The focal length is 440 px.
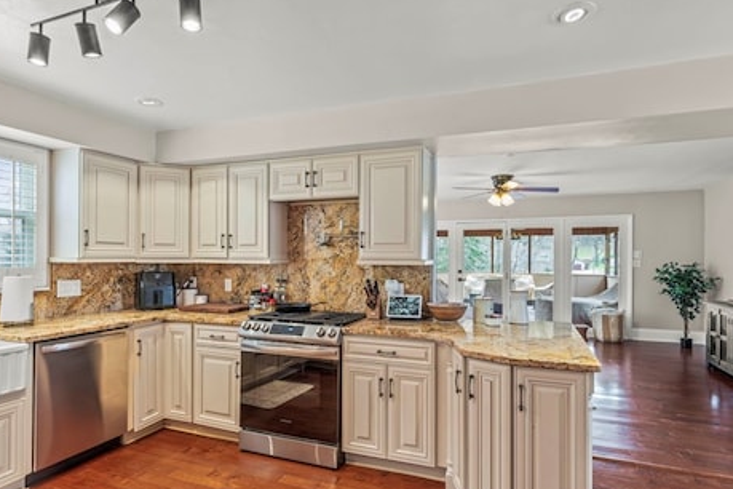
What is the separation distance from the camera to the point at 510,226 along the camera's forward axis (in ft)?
26.3

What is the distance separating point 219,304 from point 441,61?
2804 mm

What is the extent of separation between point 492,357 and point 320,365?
4.09ft

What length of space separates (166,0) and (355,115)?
1.54m

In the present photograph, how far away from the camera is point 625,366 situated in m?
5.62

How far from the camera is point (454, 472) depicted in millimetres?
2654

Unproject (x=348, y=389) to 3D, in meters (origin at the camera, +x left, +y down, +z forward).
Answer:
(0.12, 0.97, 2.99)

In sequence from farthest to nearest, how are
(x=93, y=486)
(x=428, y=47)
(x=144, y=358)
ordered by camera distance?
(x=144, y=358) > (x=93, y=486) > (x=428, y=47)

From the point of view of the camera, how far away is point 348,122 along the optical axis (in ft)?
10.5

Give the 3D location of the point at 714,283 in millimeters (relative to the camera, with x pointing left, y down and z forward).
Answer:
(-5111, 570, 6573)

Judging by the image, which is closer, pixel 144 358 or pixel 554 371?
pixel 554 371

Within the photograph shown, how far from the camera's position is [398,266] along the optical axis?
3.55 meters

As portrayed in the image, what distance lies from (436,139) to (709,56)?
1536 millimetres

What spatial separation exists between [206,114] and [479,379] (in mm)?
2742

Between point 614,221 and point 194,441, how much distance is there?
23.1 ft

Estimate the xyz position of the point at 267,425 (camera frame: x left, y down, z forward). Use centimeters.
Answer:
(71, 128, 316)

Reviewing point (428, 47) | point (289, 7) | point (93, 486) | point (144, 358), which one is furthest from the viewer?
point (144, 358)

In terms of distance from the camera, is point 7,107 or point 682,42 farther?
point 7,107

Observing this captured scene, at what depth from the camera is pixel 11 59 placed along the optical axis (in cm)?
245

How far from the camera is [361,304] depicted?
12.1 ft

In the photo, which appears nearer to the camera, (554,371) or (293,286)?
(554,371)

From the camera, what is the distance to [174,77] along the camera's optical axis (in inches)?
106

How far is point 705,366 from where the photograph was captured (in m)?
5.71
